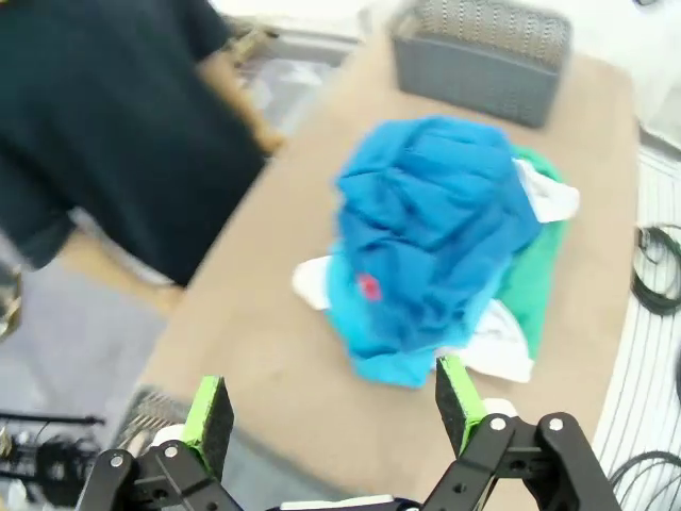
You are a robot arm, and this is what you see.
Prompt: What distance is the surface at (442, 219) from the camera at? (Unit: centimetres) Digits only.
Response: 36.3

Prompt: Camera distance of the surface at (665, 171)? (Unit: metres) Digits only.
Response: 0.641

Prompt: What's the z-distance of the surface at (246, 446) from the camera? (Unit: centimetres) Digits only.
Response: 42.9

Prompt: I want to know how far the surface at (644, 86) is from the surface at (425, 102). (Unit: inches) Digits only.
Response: 63.7

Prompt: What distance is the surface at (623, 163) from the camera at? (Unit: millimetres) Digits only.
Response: 512

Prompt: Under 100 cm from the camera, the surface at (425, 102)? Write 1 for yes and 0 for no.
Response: 1

